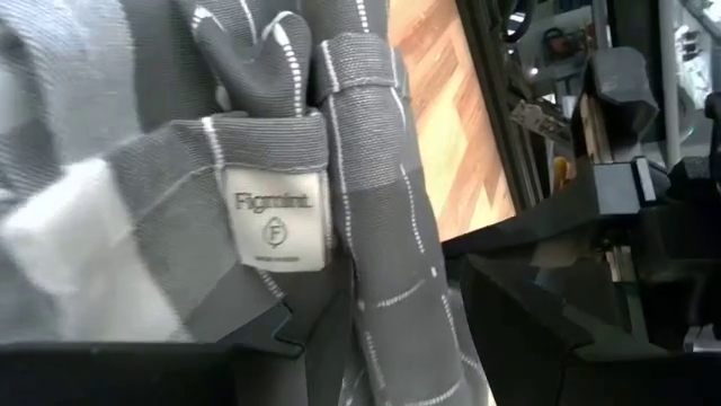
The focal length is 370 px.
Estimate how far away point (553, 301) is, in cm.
7.2
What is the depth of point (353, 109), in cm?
9.2
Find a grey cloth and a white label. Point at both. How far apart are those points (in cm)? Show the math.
Grey cloth: at (136, 65), depth ≈ 8.4 cm
White label: at (276, 201), depth ≈ 9.5 cm
Difference in the image plane ≈ 4.3 cm
Depth difference = 9.5 - 8.4 = 1.1 cm
Total distance = sqrt(difference in the image plane^2 + depth difference^2) = sqrt(4.3^2 + 1.1^2) = 4.4 cm
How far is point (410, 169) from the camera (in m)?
0.099
